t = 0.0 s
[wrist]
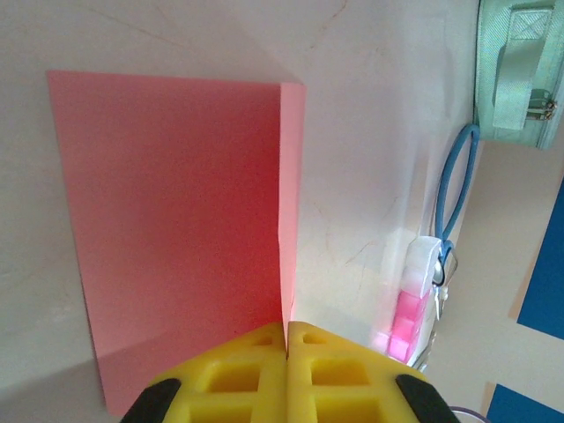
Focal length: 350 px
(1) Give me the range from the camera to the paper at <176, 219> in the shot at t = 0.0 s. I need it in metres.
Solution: 0.100
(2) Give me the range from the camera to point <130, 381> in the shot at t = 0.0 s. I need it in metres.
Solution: 0.109
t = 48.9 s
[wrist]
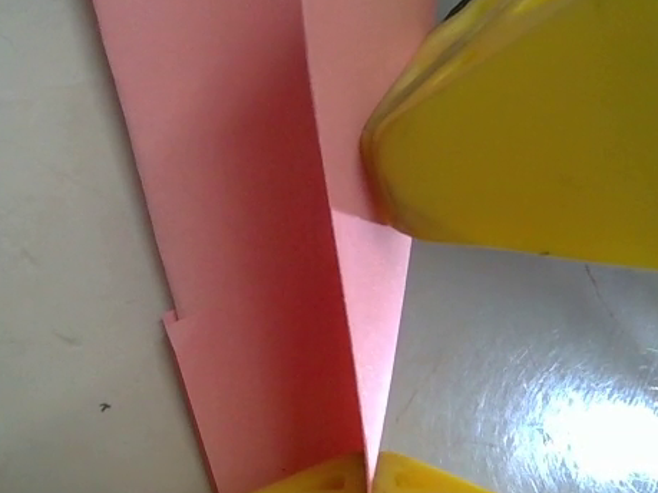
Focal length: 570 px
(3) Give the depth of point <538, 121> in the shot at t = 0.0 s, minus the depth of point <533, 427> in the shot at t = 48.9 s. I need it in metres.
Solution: 0.269
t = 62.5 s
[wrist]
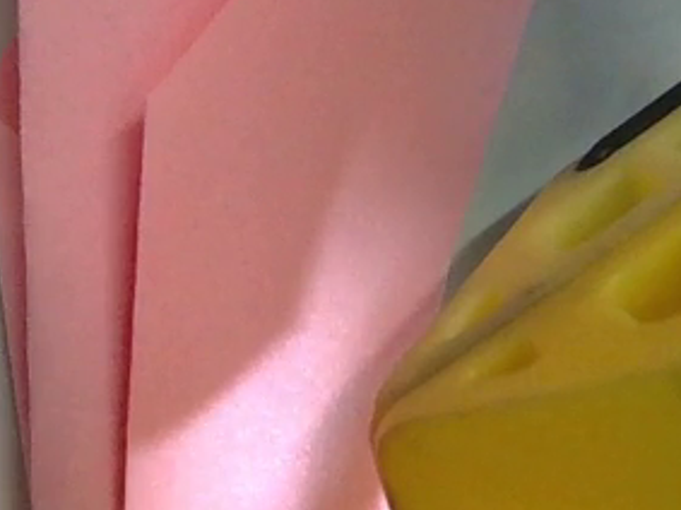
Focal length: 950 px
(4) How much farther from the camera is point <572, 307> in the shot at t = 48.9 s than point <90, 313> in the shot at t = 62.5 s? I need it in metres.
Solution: 0.091
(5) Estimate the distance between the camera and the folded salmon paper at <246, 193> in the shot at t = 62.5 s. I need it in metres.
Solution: 0.091
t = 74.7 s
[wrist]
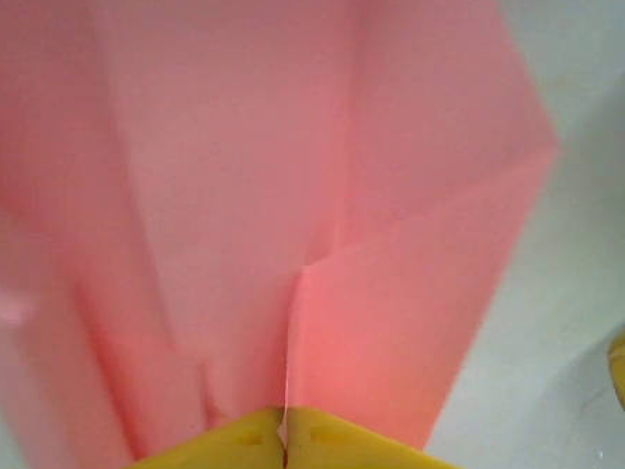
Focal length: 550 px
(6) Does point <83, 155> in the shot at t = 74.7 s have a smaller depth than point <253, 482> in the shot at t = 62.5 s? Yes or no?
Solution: no
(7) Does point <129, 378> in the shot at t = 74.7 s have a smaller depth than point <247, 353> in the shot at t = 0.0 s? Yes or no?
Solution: no
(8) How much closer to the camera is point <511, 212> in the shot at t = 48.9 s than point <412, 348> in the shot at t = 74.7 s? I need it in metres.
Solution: 0.073
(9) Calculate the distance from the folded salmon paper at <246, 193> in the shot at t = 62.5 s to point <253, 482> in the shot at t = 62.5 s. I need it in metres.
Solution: 0.028
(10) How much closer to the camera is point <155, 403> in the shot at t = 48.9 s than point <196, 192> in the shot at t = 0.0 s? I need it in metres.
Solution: 0.022
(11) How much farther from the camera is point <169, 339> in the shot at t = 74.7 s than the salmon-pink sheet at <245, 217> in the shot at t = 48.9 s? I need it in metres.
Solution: 0.041
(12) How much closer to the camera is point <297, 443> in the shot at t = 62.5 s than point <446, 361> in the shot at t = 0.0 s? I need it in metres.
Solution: 0.604
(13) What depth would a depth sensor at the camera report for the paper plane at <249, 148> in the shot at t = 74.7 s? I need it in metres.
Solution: 0.127
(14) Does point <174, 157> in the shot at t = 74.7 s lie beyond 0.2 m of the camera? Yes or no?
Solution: no
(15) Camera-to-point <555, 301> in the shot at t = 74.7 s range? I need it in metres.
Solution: 0.147
